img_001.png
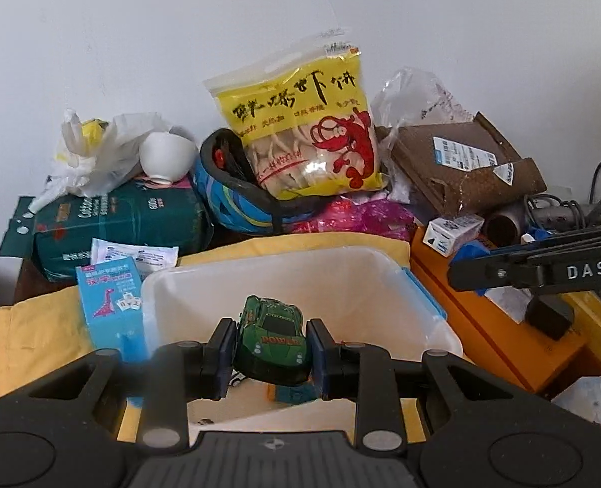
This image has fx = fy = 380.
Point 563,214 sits 53 centimetres from the camera.
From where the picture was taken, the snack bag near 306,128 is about 59 centimetres away.
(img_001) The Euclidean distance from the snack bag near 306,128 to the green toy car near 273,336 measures 51 centimetres.
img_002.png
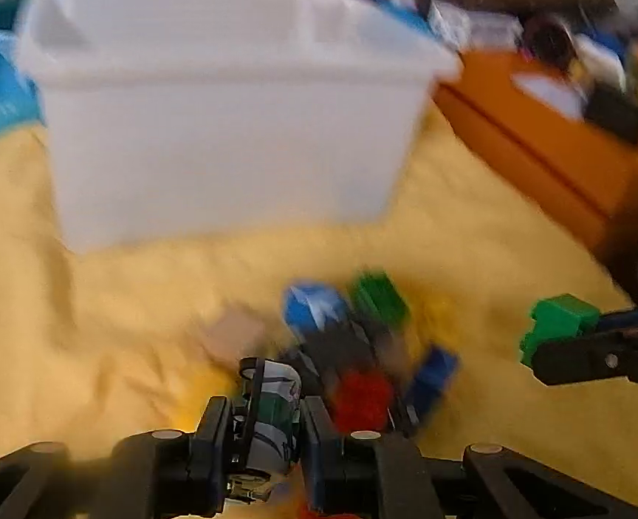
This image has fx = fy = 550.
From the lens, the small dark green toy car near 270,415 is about 14 centimetres away.
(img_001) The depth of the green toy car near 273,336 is 13 centimetres.
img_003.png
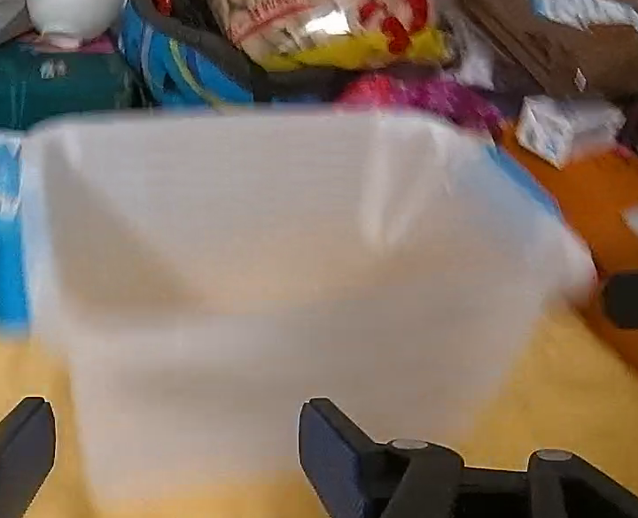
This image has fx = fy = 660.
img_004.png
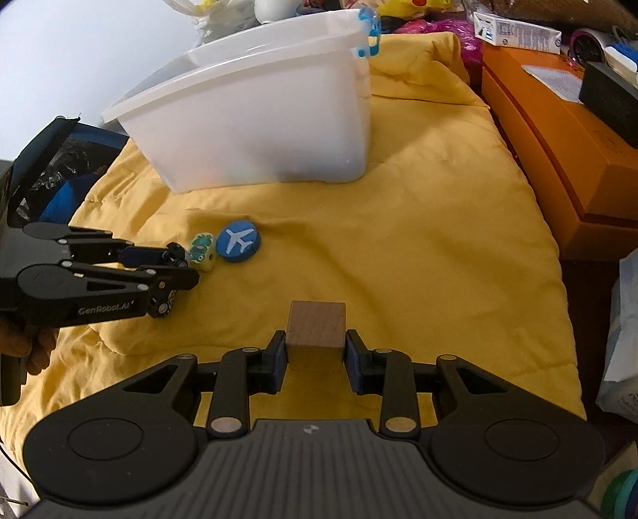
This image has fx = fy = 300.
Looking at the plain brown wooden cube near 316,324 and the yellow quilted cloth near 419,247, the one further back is the yellow quilted cloth.
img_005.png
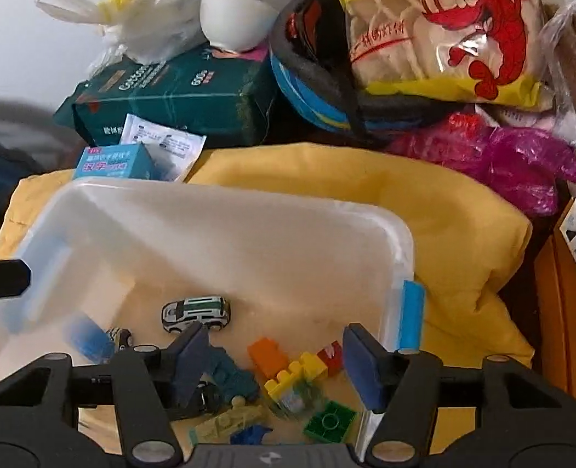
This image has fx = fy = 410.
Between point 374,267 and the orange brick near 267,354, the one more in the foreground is point 374,267.
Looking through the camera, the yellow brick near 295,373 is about 30 centimetres away.
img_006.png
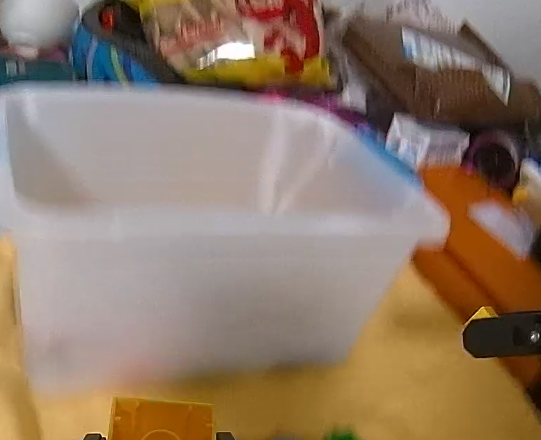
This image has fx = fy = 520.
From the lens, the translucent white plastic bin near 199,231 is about 23 centimetres away.
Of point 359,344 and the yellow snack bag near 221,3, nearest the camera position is point 359,344.
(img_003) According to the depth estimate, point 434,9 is 60 centimetres from the camera.
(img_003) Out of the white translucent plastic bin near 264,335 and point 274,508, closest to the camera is the white translucent plastic bin near 264,335.
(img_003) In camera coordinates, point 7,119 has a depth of 50 centimetres.
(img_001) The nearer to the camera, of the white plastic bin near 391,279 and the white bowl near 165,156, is the white plastic bin.
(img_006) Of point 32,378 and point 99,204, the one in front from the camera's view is point 32,378.
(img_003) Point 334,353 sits 28 centimetres from the camera.
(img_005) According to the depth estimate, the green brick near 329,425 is 28 centimetres from the camera.
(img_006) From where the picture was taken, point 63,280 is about 23 centimetres away.
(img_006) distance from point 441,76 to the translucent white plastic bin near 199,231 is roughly 44 centimetres
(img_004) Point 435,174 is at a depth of 24 centimetres.
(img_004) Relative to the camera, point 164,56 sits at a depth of 63 centimetres.
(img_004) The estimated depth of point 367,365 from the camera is 10 centimetres.
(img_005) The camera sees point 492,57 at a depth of 31 centimetres.
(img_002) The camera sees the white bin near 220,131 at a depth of 31 centimetres.
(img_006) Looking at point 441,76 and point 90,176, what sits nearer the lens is point 90,176.
